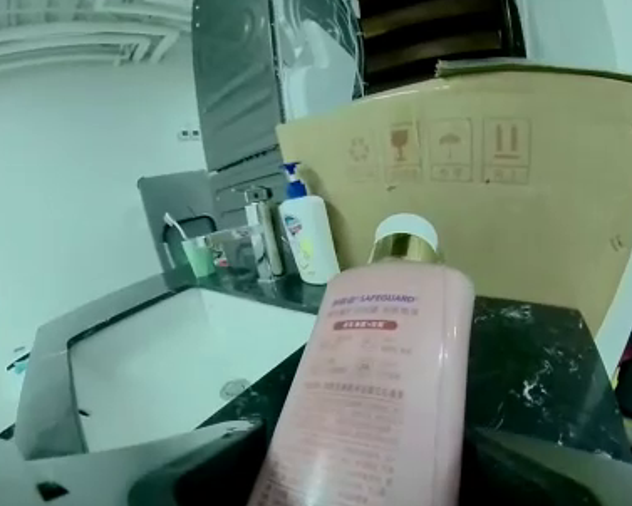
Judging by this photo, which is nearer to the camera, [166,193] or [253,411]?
[253,411]

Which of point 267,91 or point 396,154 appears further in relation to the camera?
point 267,91

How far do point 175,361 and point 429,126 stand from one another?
613 millimetres

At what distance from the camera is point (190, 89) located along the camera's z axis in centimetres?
241.5

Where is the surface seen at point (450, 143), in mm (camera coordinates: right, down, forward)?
(146, -130, 259)

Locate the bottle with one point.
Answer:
[304,501]

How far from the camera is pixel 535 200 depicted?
217mm

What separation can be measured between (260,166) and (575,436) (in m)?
0.972

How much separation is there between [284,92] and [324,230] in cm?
61.1

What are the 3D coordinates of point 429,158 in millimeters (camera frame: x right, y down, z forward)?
(131, -117, 281)

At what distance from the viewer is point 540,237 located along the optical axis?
22.5cm

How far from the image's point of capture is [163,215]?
6.901 ft

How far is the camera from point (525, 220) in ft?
0.759

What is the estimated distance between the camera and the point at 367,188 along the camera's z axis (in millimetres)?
355

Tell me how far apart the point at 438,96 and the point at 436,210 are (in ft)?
0.440

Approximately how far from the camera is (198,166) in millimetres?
2538

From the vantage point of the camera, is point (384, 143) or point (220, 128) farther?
point (220, 128)

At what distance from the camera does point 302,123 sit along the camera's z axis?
39.6cm
